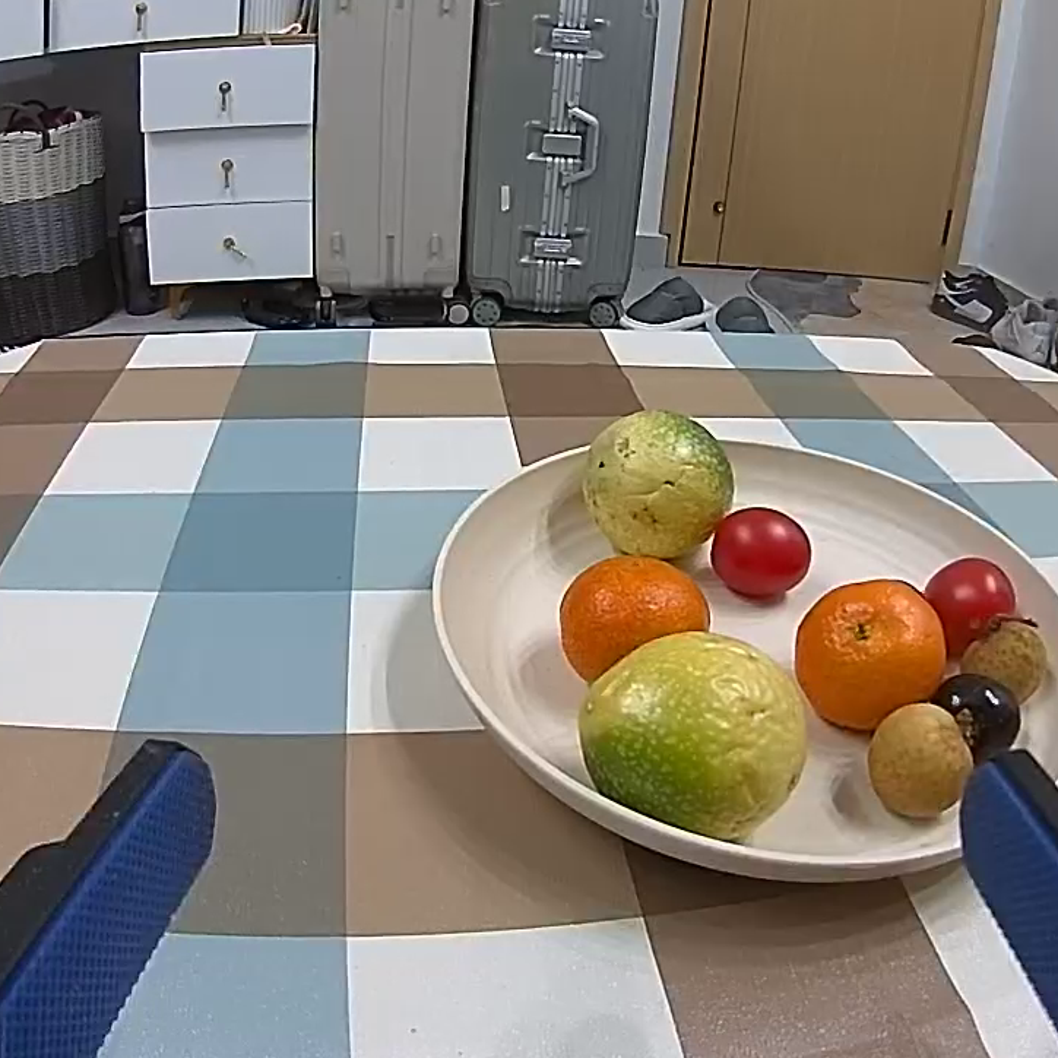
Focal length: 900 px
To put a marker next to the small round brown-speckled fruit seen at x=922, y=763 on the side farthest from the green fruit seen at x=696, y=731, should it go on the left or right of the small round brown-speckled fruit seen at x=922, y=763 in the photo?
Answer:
right
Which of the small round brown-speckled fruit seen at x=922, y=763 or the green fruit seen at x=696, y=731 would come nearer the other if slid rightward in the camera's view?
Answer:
the green fruit
